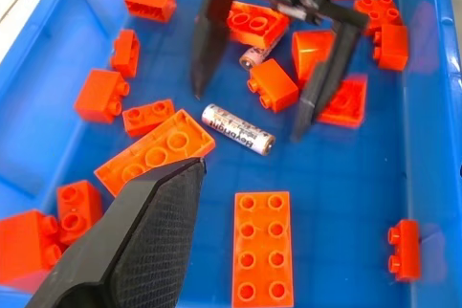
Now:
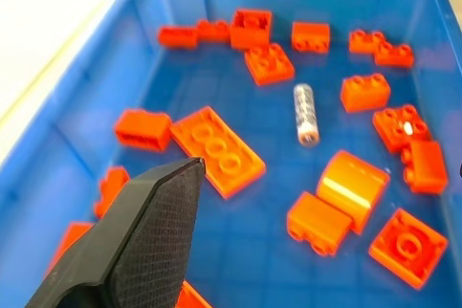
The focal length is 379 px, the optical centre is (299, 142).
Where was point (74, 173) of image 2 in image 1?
[91, 29]
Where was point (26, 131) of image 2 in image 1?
out of view
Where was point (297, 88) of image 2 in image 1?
out of view
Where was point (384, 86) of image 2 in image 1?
out of view
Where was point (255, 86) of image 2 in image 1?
out of view
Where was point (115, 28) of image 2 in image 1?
out of view
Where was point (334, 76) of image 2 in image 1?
out of view
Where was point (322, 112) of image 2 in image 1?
out of view
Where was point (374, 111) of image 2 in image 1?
out of view
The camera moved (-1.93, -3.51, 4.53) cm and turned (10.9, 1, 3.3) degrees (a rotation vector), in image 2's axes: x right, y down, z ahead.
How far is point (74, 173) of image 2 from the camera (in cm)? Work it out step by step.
In image 1: (91, 29)
Lens distortion: small
Corrected for the turn = (91, 29) rotated by (-10.9, -1, -3.3) degrees = (86, 115)
Disparity in y = 115 − 173 = -58 px
Pixels from centre = 115 − 142 = -27 px
Depth = (focal length × move down − pixels from centre × move ahead) / disparity = (379 × (-3.51) − (-27) × 4.53) / (-58) = (-1330.29 − (-122.31)) / (-58) = -1207.98 / (-58) = 20.8 cm
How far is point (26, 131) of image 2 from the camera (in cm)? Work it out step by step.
In image 1: out of view, so can't triangulate
Depth by eye ≈ 17.5 cm
